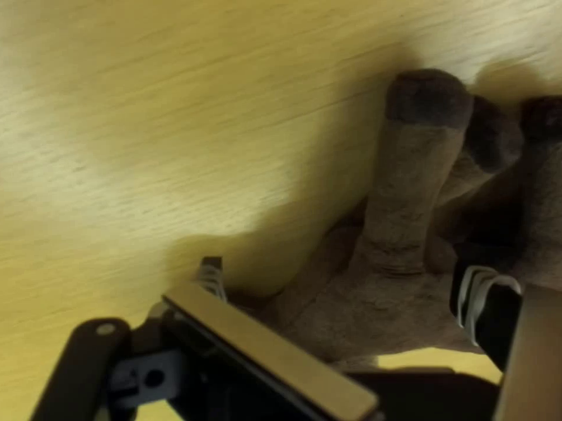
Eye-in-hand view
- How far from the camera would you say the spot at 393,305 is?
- Along the camera's viewing axis, the spot at 393,305 is 17.8 centimeters out.
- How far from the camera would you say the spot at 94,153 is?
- Along the camera's viewing axis, the spot at 94,153 is 17.8 centimeters out.
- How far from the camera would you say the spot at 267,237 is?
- Along the camera's viewing axis, the spot at 267,237 is 21.4 centimeters out.
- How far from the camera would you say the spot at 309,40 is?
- Along the camera's viewing axis, the spot at 309,40 is 16.1 centimeters out.
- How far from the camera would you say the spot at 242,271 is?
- Along the camera's viewing axis, the spot at 242,271 is 22.4 centimeters out.
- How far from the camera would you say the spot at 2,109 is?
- Along the camera's viewing axis, the spot at 2,109 is 16.3 centimeters out.
